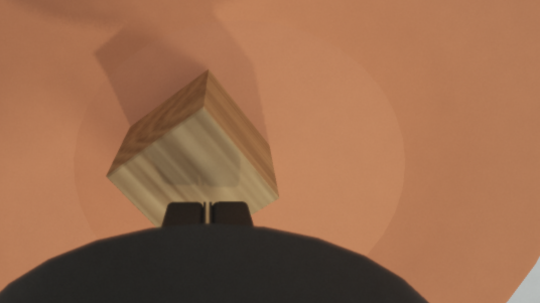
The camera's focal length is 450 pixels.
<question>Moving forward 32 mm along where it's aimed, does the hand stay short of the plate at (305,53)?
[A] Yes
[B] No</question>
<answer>[A] Yes</answer>
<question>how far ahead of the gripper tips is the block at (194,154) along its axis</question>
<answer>1.1 cm</answer>
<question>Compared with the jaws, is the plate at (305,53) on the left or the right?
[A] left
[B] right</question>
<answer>[B] right</answer>
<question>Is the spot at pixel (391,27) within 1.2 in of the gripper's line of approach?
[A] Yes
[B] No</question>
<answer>[B] No</answer>
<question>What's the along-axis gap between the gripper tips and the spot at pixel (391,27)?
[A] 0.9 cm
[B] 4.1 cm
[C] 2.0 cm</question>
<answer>[B] 4.1 cm</answer>
